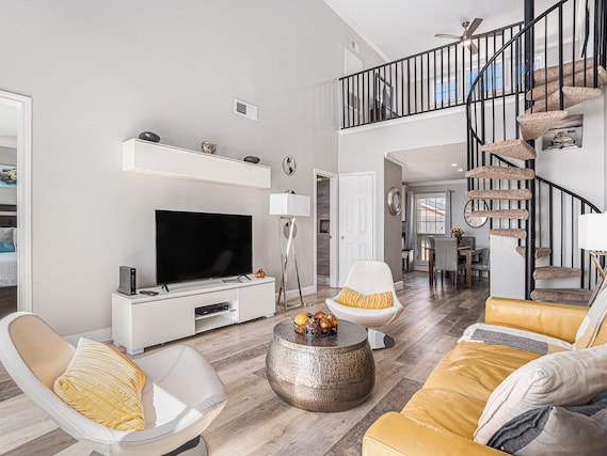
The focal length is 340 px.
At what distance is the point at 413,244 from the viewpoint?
962 centimetres

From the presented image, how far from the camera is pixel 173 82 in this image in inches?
153

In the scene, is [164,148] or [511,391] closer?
[511,391]

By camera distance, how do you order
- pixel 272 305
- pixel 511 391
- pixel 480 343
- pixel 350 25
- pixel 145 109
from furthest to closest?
pixel 350 25
pixel 272 305
pixel 145 109
pixel 480 343
pixel 511 391

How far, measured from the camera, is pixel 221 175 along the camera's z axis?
162 inches

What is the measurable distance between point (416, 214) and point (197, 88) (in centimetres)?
739

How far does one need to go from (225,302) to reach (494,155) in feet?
13.3

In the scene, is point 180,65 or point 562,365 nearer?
point 562,365

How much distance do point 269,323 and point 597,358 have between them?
11.2ft

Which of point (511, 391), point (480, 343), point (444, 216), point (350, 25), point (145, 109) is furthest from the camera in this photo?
point (444, 216)

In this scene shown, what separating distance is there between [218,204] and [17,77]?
2252 millimetres

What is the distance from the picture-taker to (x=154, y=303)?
10.4 feet

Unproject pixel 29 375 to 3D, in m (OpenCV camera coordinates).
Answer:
(-0.93, 0.50, 1.14)

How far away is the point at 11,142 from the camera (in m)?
5.73

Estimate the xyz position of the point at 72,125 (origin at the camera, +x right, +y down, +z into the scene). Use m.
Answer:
(-2.14, -0.95, 3.12)

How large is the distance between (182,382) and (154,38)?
362cm

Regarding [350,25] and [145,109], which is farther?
[350,25]

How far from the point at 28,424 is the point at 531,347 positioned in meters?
3.03

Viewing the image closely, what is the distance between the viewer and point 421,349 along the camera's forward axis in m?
3.22

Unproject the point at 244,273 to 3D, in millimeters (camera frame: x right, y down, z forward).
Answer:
(-766, 599, 4428)

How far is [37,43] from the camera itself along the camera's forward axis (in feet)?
9.60

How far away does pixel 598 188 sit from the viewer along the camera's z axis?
4.27m

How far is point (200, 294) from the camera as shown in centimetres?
356
